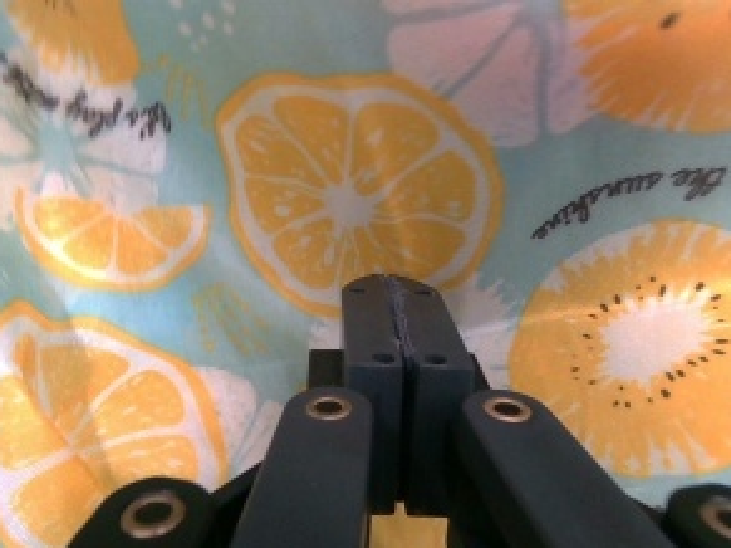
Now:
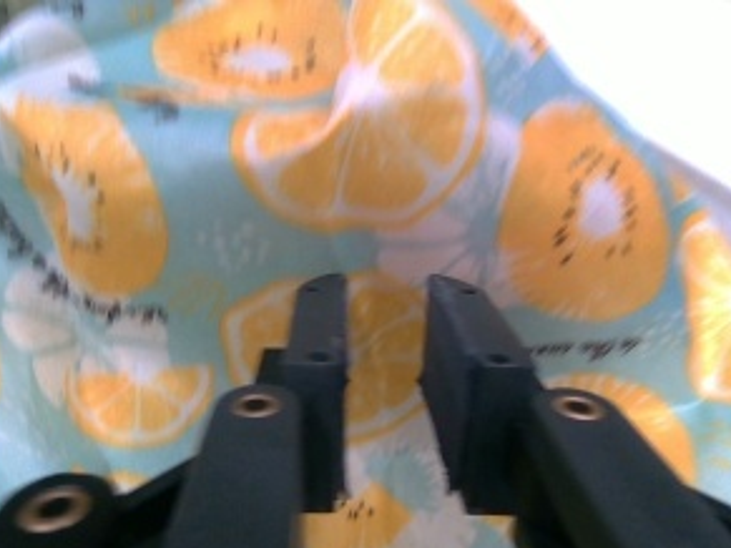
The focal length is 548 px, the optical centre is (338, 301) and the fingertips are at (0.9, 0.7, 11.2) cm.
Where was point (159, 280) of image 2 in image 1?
[139, 77]
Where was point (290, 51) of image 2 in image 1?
out of view
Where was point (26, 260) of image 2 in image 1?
out of view
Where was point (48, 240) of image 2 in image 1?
[9, 33]
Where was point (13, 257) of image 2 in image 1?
out of view
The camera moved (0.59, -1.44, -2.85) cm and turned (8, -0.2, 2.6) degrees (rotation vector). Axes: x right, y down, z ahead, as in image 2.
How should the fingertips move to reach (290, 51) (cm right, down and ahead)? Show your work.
In image 1: out of view, so can't triangulate
Estimated depth ≈ 12.4 cm
Right of the camera = (x - centre x) · depth / focal length = (290 - 338) · 12.4 / 548 = -1.1 cm
Down from the camera = (y - centre y) · depth / focal length = (51 - 301) · 12.4 / 548 = -5.7 cm
From the fingertips = (right, down, depth) - fingertips = (-1.1, -5.7, 12.4) - (0.9, 0.7, 11.2) = (-2.0, -6.4, 1.2) cm
Between the fingers? no
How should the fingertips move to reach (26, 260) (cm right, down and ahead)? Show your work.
In image 1: out of view, so can't triangulate
Estimated depth ≈ 12.2 cm
Right of the camera = (x - centre x) · depth / focal length = (26 - 338) · 12.2 / 548 = -6.9 cm
Down from the camera = (y - centre y) · depth / focal length = (260 - 301) · 12.2 / 548 = -0.9 cm
From the fingertips = (right, down, depth) - fingertips = (-6.9, -0.9, 12.2) - (0.9, 0.7, 11.2) = (-7.8, -1.6, 1.0) cm
Between the fingers? no
